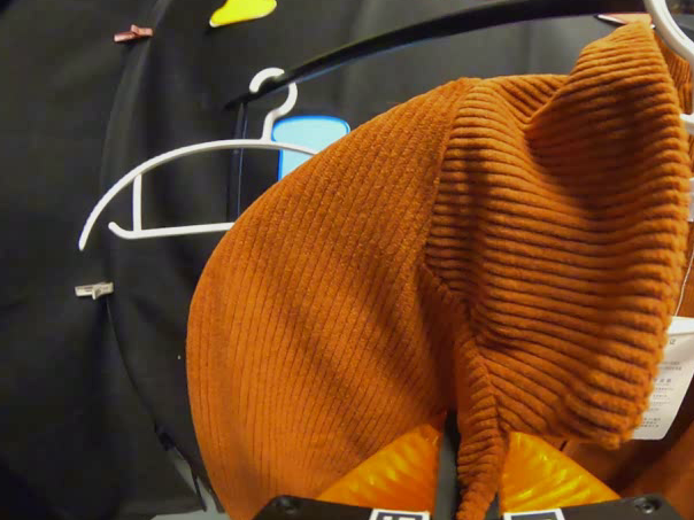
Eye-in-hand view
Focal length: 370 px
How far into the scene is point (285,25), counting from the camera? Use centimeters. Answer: Depth: 67.4 centimeters.
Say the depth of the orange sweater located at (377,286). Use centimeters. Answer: Around 11.1 centimeters.
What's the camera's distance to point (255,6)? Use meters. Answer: The depth is 0.680 meters.
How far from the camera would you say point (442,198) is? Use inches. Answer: 4.0 inches from the camera.
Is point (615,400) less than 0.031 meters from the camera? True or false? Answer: false
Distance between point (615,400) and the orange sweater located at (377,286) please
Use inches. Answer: About 3.1 inches.
